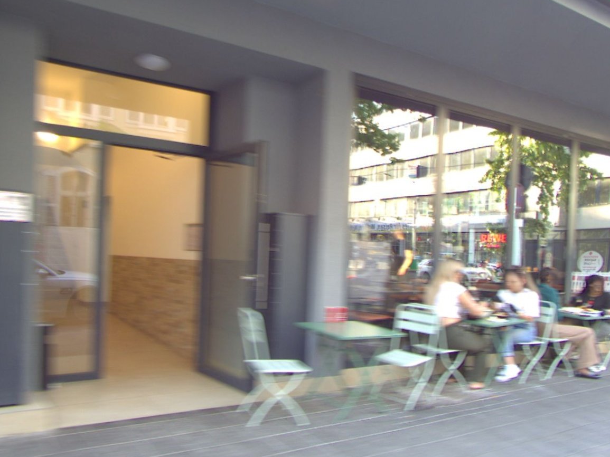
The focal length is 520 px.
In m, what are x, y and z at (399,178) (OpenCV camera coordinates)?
(7.99, -4.11, 46.97)

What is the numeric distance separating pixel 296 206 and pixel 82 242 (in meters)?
6.24

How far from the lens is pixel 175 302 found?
21.3 feet

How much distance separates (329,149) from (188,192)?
1.96m

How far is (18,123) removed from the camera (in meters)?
3.95

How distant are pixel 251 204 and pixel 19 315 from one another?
222 cm

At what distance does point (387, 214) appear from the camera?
157 ft

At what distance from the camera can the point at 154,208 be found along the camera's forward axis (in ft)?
23.8

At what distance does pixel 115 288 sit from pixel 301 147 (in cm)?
481

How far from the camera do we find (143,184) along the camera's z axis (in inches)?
301

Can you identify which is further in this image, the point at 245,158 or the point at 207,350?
the point at 207,350

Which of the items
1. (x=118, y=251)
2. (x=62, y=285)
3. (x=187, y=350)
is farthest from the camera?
(x=62, y=285)

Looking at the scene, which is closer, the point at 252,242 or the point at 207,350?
the point at 252,242

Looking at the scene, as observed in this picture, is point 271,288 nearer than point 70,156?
Yes

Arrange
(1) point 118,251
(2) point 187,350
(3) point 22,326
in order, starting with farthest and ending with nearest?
(1) point 118,251, (2) point 187,350, (3) point 22,326

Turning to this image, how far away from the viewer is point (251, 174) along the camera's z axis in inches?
196

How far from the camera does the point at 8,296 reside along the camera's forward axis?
11.7 ft

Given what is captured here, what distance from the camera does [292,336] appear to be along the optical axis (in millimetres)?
5126

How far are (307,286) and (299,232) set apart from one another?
527mm

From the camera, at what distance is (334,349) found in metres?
4.59

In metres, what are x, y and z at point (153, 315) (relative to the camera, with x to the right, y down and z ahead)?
(-2.14, 1.18, 7.11)

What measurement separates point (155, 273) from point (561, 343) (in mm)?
5360

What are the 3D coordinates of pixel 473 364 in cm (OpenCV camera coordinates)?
(177, 140, 572)
